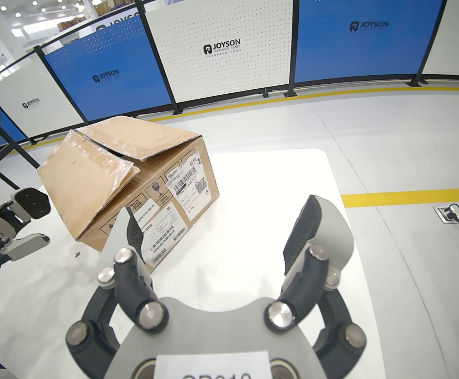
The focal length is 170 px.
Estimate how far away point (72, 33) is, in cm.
167.3
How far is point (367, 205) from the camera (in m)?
1.028
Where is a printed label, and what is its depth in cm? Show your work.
Location: (187, 183)
Edge pixels: (175, 198), (206, 177)
Size in the image = √((206 − 175)² + (198 − 177)²) = 37 px
True size ≈ 7.4 cm
Distance from the camera = focal length × true size / size in the image = 170 × 7.4 / 37 = 34.0 cm
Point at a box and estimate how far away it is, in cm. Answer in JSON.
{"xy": [152, 169], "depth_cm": 26.4}
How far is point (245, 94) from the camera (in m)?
2.182
